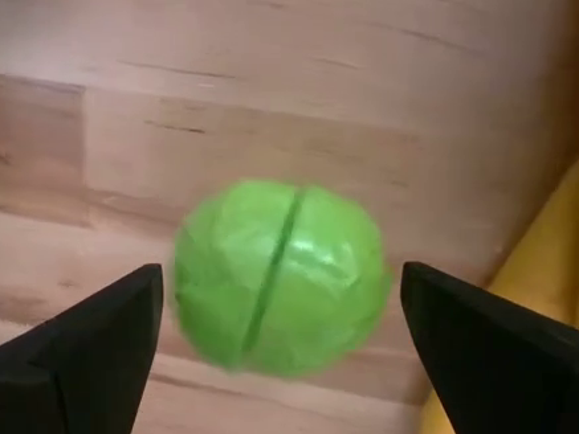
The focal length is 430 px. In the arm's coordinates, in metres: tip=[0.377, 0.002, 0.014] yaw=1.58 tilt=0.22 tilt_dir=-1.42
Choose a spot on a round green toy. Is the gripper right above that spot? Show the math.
Round green toy: pixel (277, 279)
Spot straight below the gripper: (289, 280)
Gap right in the image ≈ 0.000 m
Gap up in the image ≈ 0.013 m
Image right, in the arm's axes = (cos(yaw), sin(yaw)) = (cos(1.58), sin(1.58)) = (-0.009, 1.000)
Image up, in the arm's axes = (-sin(yaw), cos(yaw)) = (-1.000, -0.009)
Move = gap right × image right + gap up × image up = 0.000 × (-0.009, 1.000) + 0.013 × (-1.000, -0.009) = (-0.013, 0.000) m
Target = tip + move = (0.377, 0.002) + (-0.013, 0.000) = (0.364, 0.002) m
Length of the move = √((-0.013)² + 0.000²) = 0.013 m
Lined up (within 0.02 m)? 0.013 < 0.02, so yes
